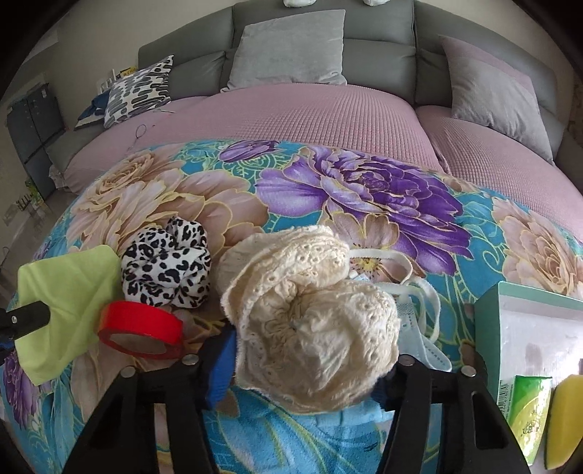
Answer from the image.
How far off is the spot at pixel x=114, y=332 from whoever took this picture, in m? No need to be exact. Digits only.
0.08

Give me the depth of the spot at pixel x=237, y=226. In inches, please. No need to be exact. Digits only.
7

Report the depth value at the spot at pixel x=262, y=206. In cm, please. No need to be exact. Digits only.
18

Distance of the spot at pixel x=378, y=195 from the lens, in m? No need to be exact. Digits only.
0.18

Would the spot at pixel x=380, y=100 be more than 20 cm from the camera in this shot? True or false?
True

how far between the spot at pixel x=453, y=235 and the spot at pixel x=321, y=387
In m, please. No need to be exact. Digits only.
0.16

